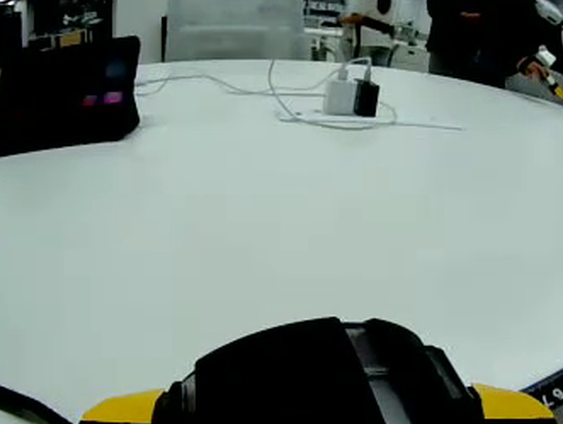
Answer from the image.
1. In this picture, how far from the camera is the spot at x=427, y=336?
roughly 17.7 centimetres
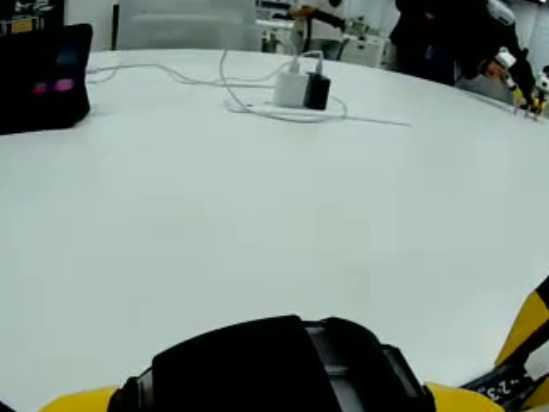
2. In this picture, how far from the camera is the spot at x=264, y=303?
roughly 19.4 centimetres
